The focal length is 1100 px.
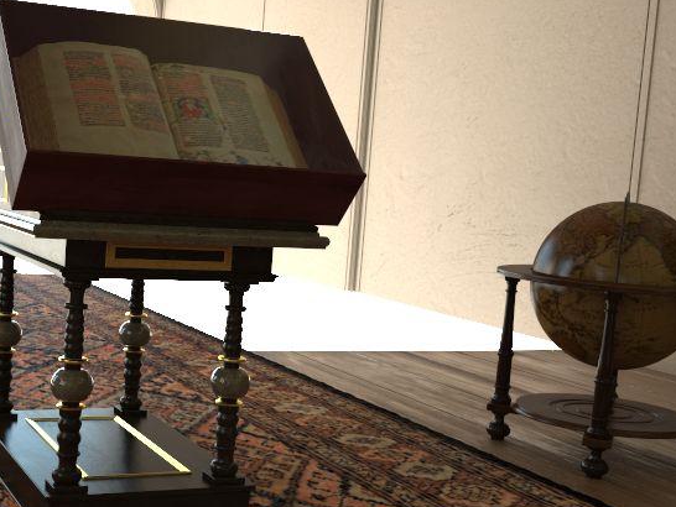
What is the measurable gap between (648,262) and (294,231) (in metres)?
2.36

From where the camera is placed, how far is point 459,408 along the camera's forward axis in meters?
7.09

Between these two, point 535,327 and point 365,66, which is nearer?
point 535,327

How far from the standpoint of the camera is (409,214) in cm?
1294

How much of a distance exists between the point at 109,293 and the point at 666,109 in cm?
575

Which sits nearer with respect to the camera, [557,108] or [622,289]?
[622,289]

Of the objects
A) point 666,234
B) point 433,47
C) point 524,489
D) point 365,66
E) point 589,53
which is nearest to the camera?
point 524,489

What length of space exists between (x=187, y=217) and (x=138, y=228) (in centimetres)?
19

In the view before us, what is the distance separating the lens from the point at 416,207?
42.0 feet

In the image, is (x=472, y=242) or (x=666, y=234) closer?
(x=666, y=234)

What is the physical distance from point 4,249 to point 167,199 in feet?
3.89

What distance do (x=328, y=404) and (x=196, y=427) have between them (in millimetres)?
1134

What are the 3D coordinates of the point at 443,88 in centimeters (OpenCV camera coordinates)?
(116, -183, 1242)

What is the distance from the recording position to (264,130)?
13.0 ft

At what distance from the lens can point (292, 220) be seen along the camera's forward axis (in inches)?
161

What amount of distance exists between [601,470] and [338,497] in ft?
5.03

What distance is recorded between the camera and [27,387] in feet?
21.1

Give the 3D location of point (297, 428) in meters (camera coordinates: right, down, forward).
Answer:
(-0.22, 0.97, 6.03)

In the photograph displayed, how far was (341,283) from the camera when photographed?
1408 cm

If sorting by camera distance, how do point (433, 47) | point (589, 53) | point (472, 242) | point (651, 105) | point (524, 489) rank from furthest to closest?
point (433, 47) > point (472, 242) > point (589, 53) > point (651, 105) > point (524, 489)

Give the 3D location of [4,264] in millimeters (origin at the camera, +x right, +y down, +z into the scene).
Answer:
(-1518, 46, 4882)

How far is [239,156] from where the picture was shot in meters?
3.82

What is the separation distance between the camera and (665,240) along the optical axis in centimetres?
577
